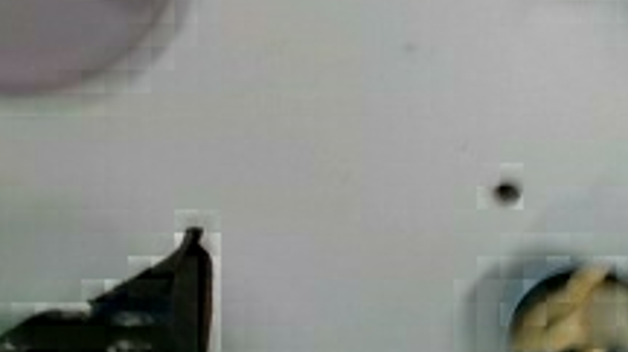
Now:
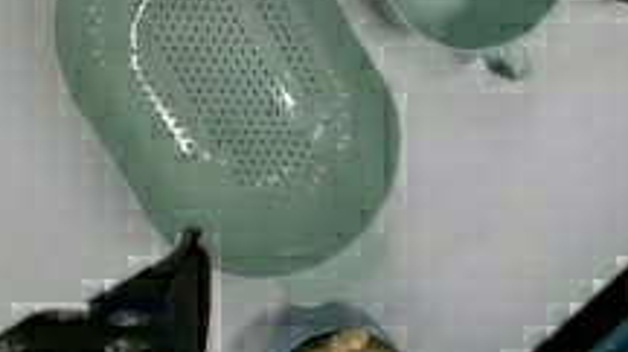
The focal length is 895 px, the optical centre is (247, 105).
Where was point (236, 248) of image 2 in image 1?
hidden
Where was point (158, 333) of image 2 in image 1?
on the gripper
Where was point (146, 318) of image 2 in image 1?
on the gripper
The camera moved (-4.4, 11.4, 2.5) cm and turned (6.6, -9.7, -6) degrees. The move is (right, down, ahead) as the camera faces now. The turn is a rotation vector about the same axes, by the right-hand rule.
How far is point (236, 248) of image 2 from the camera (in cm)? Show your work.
In image 1: hidden, so can't triangulate
Estimated depth ≈ 50.2 cm
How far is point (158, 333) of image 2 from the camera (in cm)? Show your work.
In image 1: it moves with the camera, so can't triangulate
Estimated depth ≈ 11.8 cm
